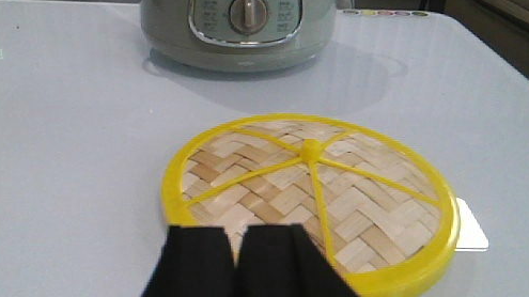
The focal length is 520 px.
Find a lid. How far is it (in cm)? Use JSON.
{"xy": [377, 209], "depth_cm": 35.8}
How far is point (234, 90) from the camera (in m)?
0.586
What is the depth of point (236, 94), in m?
0.575
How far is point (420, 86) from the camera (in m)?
0.614
